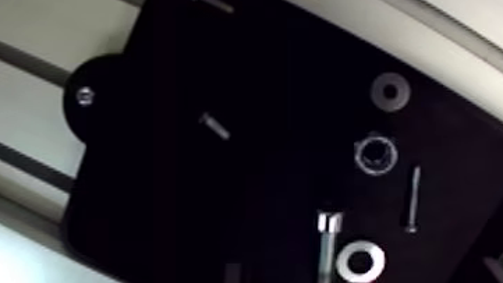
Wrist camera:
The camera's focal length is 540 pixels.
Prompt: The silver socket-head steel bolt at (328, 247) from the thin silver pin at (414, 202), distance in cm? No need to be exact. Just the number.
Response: 5

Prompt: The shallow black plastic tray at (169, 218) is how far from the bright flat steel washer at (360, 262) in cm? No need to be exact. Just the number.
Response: 9

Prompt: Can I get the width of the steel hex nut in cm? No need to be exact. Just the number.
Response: 2

